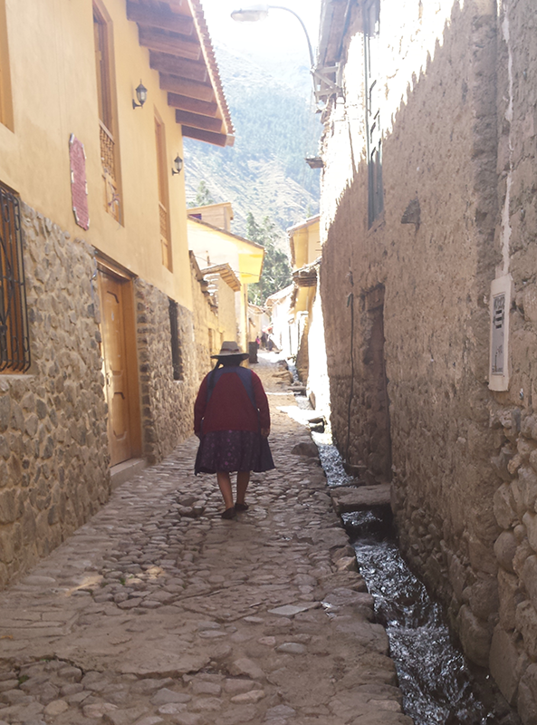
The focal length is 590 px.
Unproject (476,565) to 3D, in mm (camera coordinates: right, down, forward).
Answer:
(1089, 1058, 3062)

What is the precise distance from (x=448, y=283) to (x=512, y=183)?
0.89 meters

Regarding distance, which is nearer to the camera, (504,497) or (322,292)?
(504,497)

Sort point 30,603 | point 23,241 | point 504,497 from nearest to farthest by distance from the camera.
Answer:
point 504,497
point 30,603
point 23,241

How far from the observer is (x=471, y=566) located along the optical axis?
10.3 feet

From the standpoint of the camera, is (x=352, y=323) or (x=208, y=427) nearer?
(x=208, y=427)

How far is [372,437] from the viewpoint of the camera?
6.98 m

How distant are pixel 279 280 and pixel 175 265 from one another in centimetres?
5057

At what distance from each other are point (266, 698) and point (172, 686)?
1.39 feet

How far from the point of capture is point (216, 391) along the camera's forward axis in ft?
18.2

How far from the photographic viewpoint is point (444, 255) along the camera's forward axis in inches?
144

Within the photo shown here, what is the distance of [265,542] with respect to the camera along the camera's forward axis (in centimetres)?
463

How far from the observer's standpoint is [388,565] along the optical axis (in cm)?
476

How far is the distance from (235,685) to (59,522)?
250cm

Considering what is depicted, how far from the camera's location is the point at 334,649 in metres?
2.88

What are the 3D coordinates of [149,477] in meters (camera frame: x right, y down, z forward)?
(-1.48, 1.43, 7.31)

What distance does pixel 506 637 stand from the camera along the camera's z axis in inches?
108

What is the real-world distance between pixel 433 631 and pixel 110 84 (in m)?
6.93

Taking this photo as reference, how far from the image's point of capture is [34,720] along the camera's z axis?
230 cm

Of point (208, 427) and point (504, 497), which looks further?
point (208, 427)

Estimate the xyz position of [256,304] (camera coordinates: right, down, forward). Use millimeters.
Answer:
(-1163, -5772, 57906)

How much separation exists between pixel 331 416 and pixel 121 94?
630 centimetres

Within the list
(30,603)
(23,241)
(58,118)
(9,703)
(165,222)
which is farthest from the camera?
(165,222)
